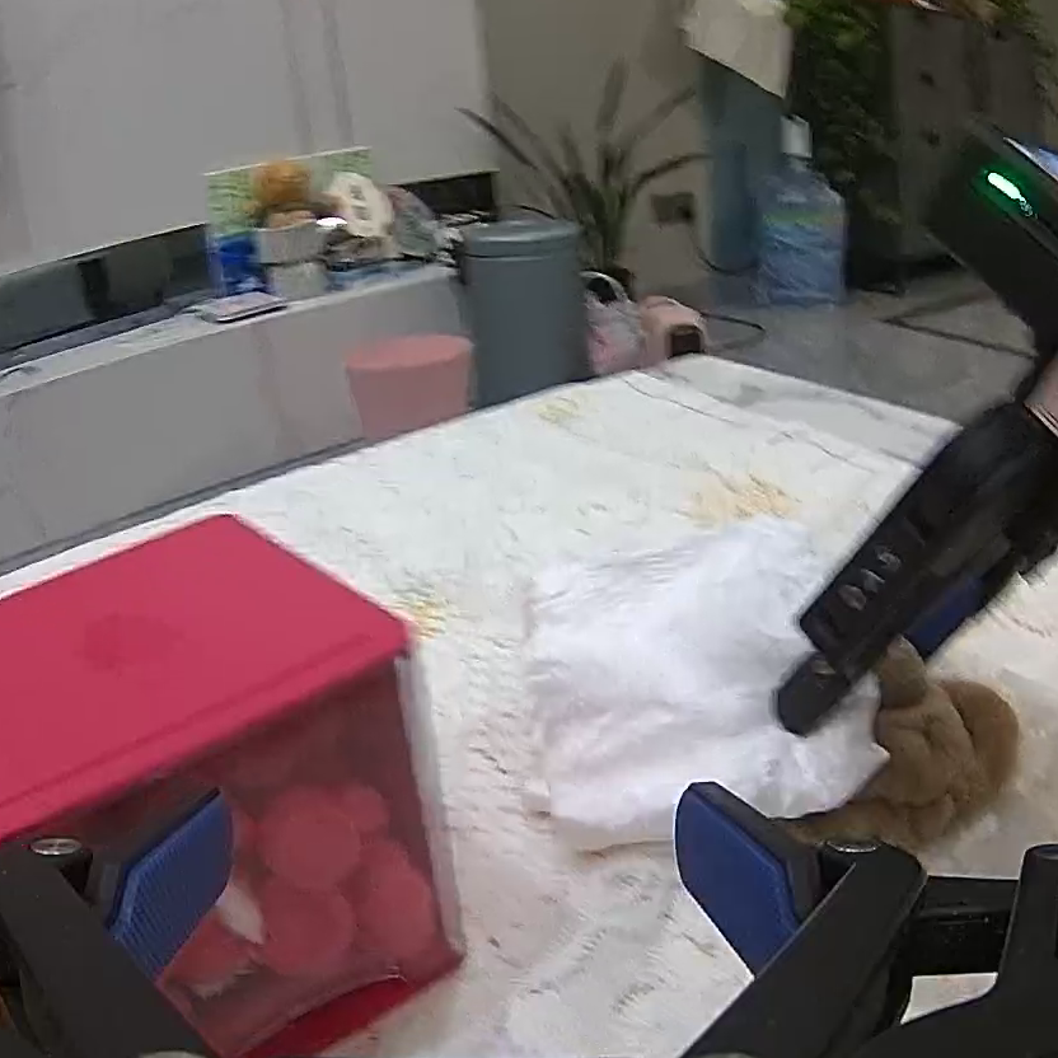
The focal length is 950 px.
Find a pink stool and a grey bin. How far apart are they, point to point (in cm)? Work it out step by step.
Pink stool: at (410, 382), depth ≈ 152.6 cm
Grey bin: at (523, 267), depth ≈ 172.4 cm
Offset across the image ≈ 33.5 cm
Depth offset = 172.4 - 152.6 = 19.8 cm
Distance = √(offset across the image² + depth offset²) = √(33.5² + 19.8²) = 38.9 cm
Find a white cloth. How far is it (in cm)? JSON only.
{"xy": [656, 658], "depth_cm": 28.9}
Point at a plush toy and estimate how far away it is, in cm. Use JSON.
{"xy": [954, 783], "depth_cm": 27.2}
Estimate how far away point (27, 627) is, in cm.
24.0
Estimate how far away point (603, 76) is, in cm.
217.5
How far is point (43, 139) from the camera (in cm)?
157.9
